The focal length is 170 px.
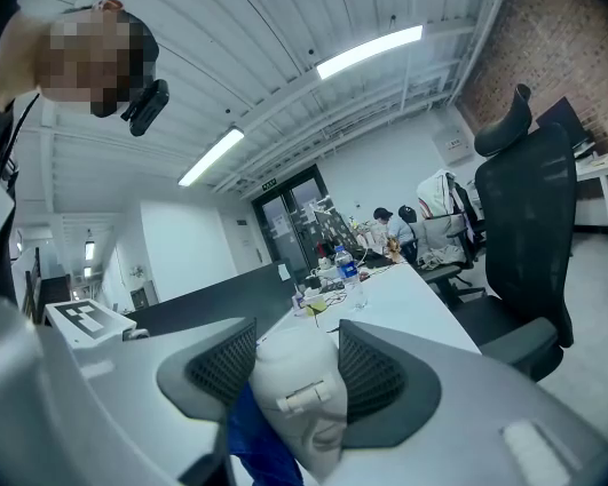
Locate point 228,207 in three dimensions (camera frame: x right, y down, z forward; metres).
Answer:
(-1.584, -0.741, 3.430)

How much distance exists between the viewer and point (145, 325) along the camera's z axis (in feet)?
0.93

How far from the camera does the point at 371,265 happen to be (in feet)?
3.31

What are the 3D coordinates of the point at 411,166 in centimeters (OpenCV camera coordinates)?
(190.6, -133.7, 264.8)

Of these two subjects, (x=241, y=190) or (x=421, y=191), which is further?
(x=241, y=190)

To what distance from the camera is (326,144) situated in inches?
112.88

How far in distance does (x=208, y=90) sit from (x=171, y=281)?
91.58 inches

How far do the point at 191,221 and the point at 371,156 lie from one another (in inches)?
132.18

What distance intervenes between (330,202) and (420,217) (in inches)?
66.63

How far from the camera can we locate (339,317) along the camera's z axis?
555 millimetres

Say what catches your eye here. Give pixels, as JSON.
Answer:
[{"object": "white drink container", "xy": [299, 409]}]

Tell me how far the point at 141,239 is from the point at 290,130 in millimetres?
2677

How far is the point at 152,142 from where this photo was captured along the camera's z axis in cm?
153.2

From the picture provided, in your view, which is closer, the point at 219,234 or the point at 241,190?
the point at 219,234

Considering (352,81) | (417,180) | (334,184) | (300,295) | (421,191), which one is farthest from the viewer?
(334,184)

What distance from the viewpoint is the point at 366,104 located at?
206.4cm

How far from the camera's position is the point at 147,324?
0.941ft

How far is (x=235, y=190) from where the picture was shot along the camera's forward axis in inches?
147.44
